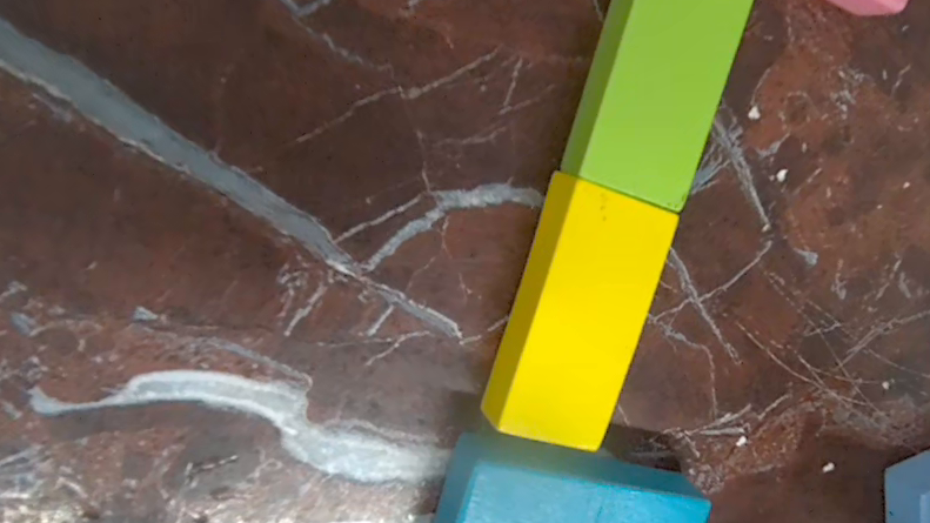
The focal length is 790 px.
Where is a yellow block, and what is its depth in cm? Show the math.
Position in the image: (602, 233)
Edges: (539, 440), (617, 193)
Size in the image = √((617 - 539)² + (440 - 193)²) = 259 px
True size ≈ 5.0 cm
Distance from the camera = focal length × true size / size in the image = 790 × 5.0 / 259 = 15.3 cm
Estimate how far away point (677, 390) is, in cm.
18.9
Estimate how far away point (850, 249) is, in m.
0.195
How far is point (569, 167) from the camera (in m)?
0.156
